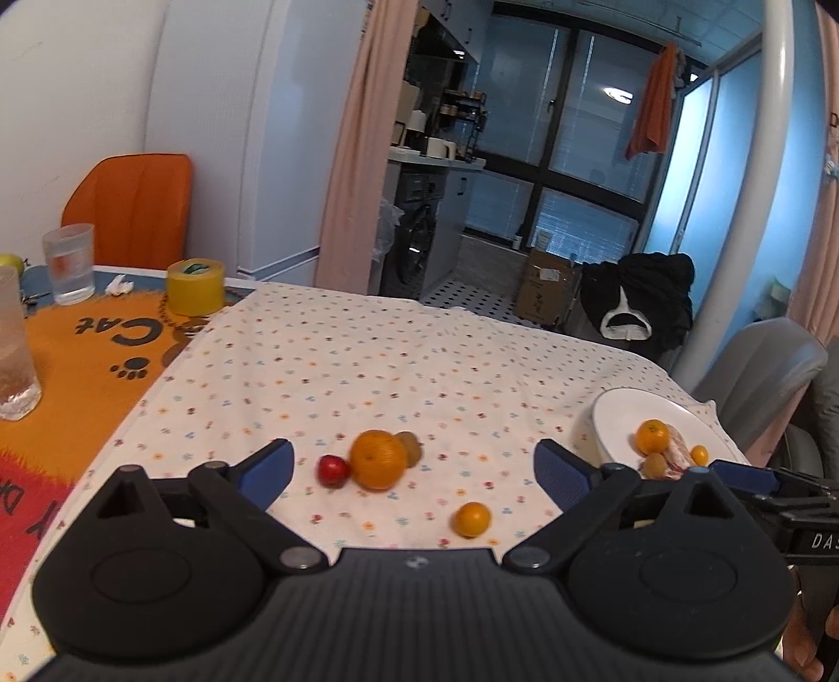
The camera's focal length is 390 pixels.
Bucketing x into two bins where bin 0 is the right half, which does the yellow tape roll fall in, column 1 or column 0?
Answer:
column 1
If the small orange fruit at [377, 453] tows the yellow tape roll behind it, which way is the pair heading in the image, left or right?
Answer:
right
Is the sign of range_to(the small orange fruit at [377, 453]) minus range_to(the yellow tape roll) negative or positive?
Answer:
negative
If objects were handed over in order from the top of the image to the bottom, which of the yellow tape roll or the small orange fruit at [377, 453] would be handed over last?
Answer:
the small orange fruit
